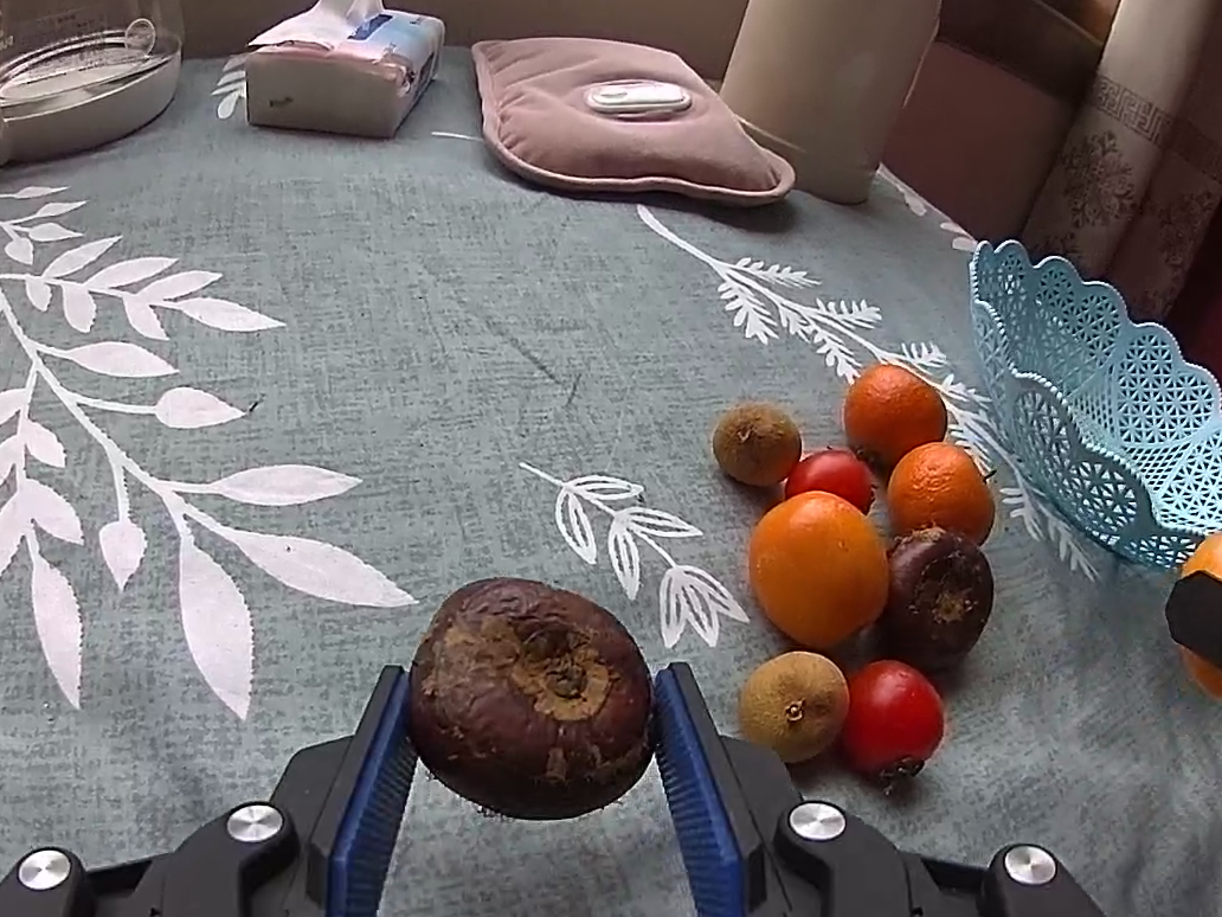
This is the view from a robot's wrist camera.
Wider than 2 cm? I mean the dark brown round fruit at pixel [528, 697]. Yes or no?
yes
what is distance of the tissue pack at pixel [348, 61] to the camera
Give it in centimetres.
33.5 cm
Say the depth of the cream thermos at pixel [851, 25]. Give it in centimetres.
34.9 cm
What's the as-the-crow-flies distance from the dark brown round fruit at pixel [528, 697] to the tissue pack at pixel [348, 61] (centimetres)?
36.4 cm
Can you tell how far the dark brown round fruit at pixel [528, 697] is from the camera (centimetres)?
10.7 cm
